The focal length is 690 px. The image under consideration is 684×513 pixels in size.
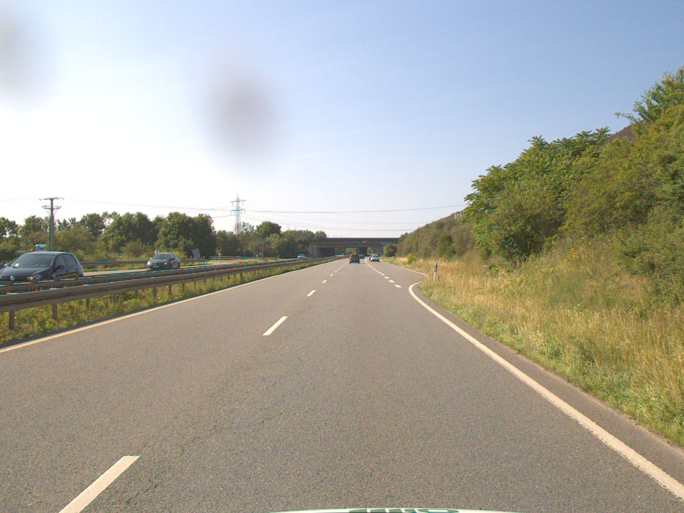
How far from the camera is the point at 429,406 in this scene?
6.96 metres

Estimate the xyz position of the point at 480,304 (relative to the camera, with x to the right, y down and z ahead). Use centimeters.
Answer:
(335, 110, 1665)

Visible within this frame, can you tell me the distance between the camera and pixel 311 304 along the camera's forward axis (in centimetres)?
2087

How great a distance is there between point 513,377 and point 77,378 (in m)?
5.41

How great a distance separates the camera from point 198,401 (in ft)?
23.9

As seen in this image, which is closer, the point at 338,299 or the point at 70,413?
the point at 70,413

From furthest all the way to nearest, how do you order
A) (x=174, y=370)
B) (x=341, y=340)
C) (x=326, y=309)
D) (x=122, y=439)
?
1. (x=326, y=309)
2. (x=341, y=340)
3. (x=174, y=370)
4. (x=122, y=439)

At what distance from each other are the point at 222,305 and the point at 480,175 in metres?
29.0

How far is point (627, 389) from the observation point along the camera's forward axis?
7273 millimetres

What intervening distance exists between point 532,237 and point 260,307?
56.4 ft

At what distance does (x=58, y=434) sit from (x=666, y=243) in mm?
12974

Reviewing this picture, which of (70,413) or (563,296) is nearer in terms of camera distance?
(70,413)

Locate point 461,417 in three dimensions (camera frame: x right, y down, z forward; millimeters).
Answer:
(1153, 1469, 6603)

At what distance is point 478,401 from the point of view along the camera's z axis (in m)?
7.35

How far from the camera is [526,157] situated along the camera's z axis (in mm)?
43278

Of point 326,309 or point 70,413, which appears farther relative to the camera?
point 326,309

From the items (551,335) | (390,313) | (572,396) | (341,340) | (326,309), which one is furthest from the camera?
(326,309)

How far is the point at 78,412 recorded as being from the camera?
22.2 feet

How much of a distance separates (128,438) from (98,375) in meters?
3.19

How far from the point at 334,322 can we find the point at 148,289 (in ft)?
41.5

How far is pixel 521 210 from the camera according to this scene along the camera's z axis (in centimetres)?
3188

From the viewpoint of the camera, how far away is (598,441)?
5664 mm

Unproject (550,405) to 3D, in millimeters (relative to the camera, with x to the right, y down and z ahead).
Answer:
(2165, 1469, 7096)
